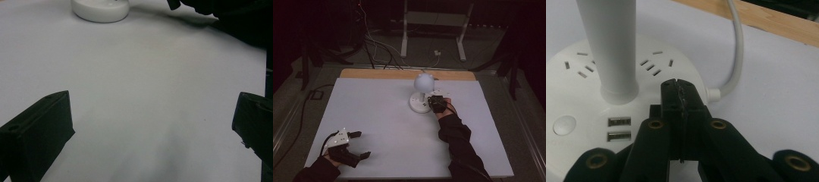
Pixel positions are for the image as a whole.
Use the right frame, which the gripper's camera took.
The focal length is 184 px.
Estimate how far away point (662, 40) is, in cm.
19.5
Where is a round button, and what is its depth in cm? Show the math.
Pixel: (564, 124)
Edge pixels: (553, 125), (574, 125)
Size in the image = 574 - 553 = 21 px
Physical size ≈ 1.2 cm
Depth = focal length * physical size / size in the image = 184 * 1.2 / 21 = 10.5 cm
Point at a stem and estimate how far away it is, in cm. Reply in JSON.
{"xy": [607, 36], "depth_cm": 7.4}
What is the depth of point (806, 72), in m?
0.185
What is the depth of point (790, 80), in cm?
17.7
